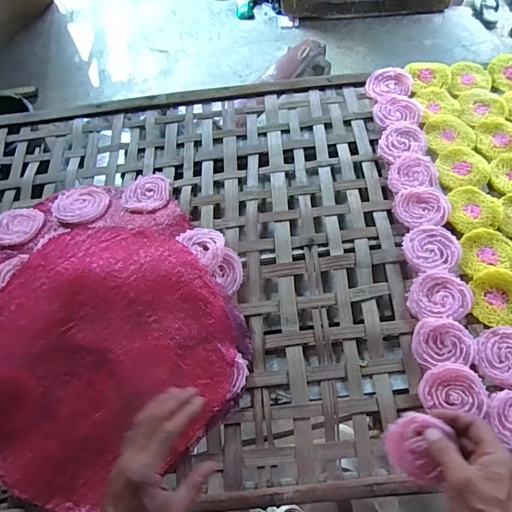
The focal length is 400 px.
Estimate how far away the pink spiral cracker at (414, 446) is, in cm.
41.6
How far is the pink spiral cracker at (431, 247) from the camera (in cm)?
54.5
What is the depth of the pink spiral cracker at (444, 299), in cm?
51.9
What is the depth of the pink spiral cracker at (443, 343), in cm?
49.9
